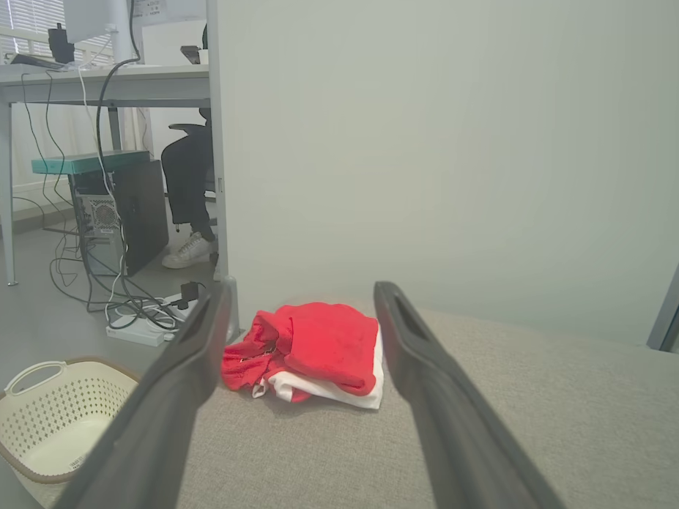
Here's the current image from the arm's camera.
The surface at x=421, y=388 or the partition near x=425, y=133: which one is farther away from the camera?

The partition near x=425, y=133.

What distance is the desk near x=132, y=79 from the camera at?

85.8 centimetres.

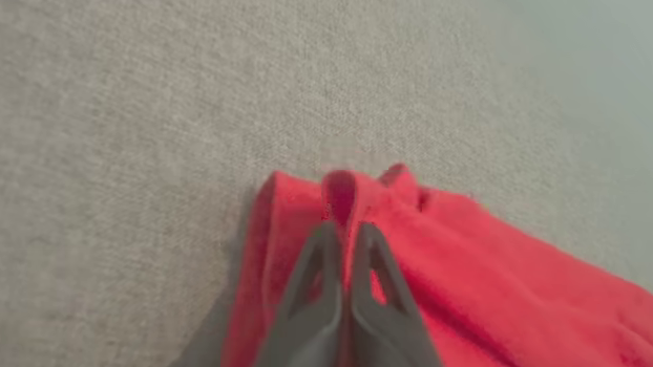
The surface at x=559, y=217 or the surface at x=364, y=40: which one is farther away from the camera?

The surface at x=559, y=217.

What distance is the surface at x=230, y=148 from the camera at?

13.2 centimetres.

